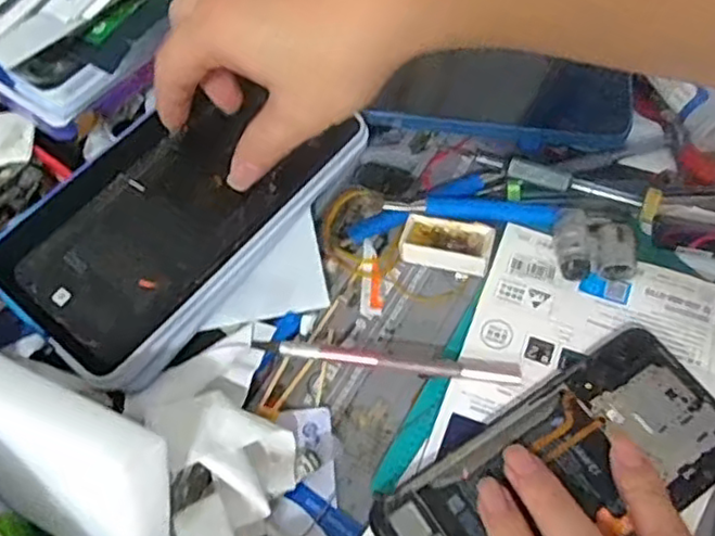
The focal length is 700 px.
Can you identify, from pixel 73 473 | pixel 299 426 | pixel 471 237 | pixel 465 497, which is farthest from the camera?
pixel 471 237

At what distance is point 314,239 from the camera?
0.372 meters

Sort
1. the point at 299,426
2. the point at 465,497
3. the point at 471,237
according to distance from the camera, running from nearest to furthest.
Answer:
the point at 465,497 → the point at 299,426 → the point at 471,237

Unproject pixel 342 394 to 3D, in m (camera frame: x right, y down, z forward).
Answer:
(-0.007, 0.063, 0.350)

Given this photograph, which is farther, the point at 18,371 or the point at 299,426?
the point at 299,426

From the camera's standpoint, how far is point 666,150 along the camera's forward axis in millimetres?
396

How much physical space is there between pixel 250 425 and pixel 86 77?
19.1 centimetres

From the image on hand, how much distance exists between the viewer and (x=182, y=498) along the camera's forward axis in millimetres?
301

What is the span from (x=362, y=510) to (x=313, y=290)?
112mm

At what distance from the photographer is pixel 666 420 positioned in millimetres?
314

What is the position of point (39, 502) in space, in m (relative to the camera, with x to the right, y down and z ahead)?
(-0.126, 0.093, 0.283)

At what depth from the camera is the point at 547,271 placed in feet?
1.194

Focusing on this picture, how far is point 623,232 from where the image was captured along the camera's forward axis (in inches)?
13.83

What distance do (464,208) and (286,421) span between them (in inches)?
5.79

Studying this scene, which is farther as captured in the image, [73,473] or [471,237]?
[471,237]

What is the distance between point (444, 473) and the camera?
0.307 metres

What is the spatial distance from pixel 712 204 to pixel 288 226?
9.21 inches

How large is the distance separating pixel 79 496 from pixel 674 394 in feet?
0.850

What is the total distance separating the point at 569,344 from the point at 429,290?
3.07 inches

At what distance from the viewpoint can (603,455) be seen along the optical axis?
0.306m

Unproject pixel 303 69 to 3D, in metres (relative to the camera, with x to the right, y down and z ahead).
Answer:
(-0.022, -0.081, 0.290)

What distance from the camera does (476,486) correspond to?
0.299 m
